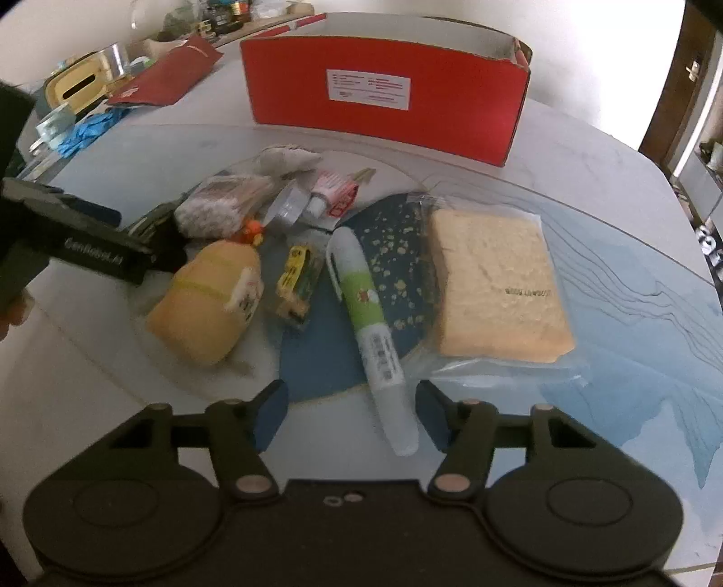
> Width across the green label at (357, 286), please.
1.8 cm.
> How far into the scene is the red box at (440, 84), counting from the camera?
23.3 cm.
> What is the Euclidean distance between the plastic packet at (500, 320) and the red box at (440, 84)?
20.8 cm.
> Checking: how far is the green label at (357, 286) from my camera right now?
18.5 cm.
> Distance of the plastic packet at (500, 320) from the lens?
16.4 cm.
